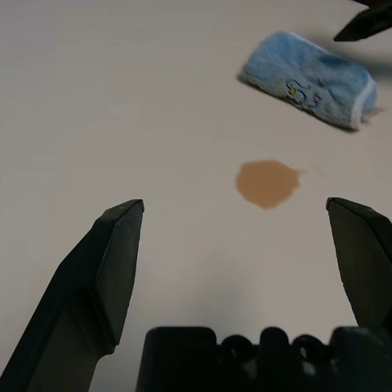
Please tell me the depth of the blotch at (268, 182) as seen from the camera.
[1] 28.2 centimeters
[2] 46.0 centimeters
[1] 28.2 centimeters
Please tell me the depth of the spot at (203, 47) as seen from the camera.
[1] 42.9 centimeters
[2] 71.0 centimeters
[1] 42.9 centimeters
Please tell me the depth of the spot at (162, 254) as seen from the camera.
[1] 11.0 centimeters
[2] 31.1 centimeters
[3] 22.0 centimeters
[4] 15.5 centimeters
[3] 22.0 centimeters
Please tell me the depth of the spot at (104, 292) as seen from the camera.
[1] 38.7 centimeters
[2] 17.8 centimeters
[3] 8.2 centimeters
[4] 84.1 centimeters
[3] 8.2 centimeters
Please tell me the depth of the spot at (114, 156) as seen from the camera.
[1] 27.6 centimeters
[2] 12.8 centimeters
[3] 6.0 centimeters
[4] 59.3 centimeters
[1] 27.6 centimeters
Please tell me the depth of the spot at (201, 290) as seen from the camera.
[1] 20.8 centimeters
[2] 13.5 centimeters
[1] 20.8 centimeters
